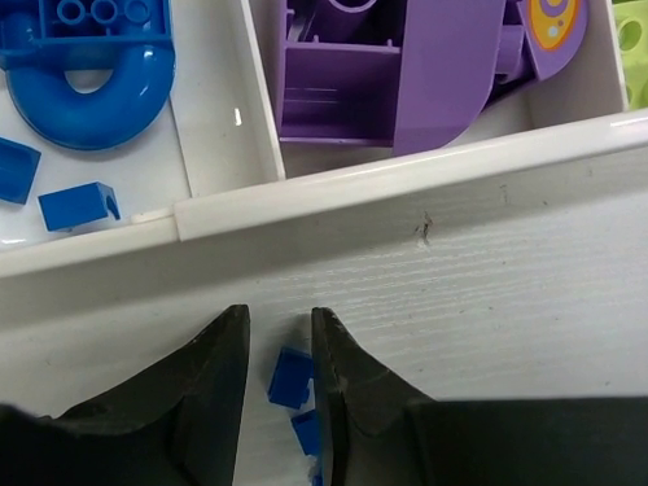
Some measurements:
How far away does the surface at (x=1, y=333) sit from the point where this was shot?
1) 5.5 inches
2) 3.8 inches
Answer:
1)
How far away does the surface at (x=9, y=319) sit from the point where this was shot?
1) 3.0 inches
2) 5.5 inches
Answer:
2)
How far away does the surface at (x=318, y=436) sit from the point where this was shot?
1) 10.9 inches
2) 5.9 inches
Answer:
2)
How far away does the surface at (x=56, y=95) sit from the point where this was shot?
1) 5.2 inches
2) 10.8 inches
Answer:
1)
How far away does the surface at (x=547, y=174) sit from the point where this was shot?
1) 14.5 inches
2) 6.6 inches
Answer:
2)
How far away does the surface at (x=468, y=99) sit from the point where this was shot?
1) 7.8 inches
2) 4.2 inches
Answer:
2)
